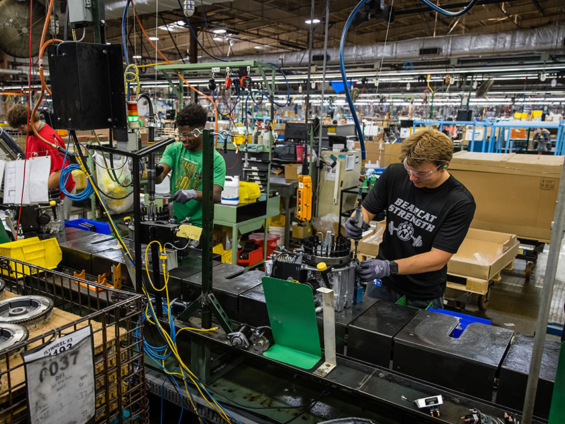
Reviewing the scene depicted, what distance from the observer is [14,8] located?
2328mm

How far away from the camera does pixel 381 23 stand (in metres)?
7.97

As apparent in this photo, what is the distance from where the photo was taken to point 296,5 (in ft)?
23.7

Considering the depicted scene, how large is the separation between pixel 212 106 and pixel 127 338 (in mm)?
12839

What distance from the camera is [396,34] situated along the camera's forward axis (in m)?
8.72

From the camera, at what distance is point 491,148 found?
7869 millimetres

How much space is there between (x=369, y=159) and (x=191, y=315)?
19.8ft

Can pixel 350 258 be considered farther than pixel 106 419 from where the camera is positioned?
Yes

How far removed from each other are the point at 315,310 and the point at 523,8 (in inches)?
317

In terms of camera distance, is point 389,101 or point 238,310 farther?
point 389,101

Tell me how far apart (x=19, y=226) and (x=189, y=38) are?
345 inches

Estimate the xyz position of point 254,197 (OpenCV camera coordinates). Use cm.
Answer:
(-26, -13, 383)

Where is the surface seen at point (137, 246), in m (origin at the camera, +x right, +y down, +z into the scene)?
(-0.49, 0.11, 1.39)

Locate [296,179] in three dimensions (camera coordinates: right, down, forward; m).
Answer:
(0.18, -0.42, 5.35)

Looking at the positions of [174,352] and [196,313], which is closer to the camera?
[174,352]

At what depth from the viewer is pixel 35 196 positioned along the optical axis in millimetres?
1568

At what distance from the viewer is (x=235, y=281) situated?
5.54 ft

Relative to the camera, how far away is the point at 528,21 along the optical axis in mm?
8080

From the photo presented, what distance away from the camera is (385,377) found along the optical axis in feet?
4.15

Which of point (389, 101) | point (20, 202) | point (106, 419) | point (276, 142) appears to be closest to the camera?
point (106, 419)

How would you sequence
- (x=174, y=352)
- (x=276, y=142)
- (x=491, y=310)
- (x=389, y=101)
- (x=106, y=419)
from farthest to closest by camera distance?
(x=389, y=101)
(x=276, y=142)
(x=491, y=310)
(x=174, y=352)
(x=106, y=419)

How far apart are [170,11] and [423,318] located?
7.12m

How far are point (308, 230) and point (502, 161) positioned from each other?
2347 millimetres
